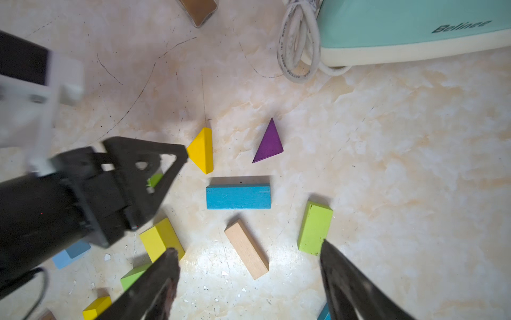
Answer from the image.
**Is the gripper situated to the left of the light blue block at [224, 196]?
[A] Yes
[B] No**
B

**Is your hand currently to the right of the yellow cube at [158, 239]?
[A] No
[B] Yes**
B

